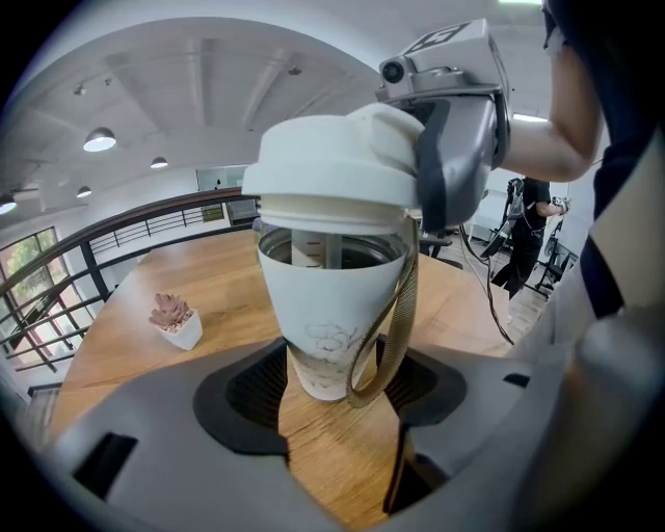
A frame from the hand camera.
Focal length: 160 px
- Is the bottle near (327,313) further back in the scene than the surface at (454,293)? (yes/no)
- no
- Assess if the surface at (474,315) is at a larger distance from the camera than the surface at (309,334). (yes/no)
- yes
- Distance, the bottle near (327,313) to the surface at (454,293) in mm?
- distance from the bottle near (327,313) to the surface at (454,293) is roughly 399 mm
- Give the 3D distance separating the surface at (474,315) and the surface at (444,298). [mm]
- A straight line from the surface at (474,315) to the surface at (444,298) would be 74 mm long.
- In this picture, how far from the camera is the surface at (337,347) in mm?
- The depth at the surface at (337,347) is 70 mm.
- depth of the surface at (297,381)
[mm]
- Measured from the camera, the surface at (297,381) is 158 mm away.
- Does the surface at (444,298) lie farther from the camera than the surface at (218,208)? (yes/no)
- no
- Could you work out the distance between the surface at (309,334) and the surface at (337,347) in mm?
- A straight line from the surface at (309,334) to the surface at (337,347) would be 16 mm long.
